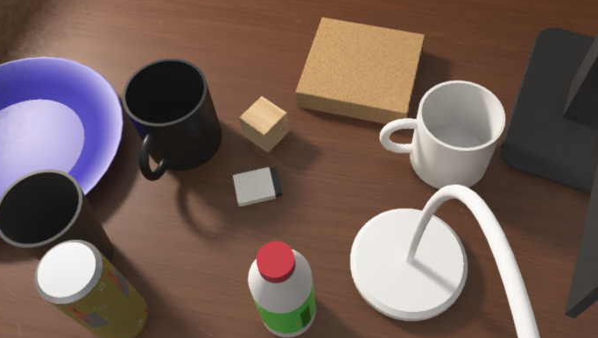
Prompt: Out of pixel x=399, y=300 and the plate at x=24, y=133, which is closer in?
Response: pixel x=399, y=300

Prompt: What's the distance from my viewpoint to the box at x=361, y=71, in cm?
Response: 67.7 centimetres

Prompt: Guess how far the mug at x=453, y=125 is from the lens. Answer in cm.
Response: 65.9 centimetres

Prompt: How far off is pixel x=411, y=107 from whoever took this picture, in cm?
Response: 68.3 centimetres

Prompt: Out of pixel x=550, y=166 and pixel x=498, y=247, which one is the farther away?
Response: pixel x=550, y=166

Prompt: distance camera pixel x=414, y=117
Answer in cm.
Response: 67.5 centimetres

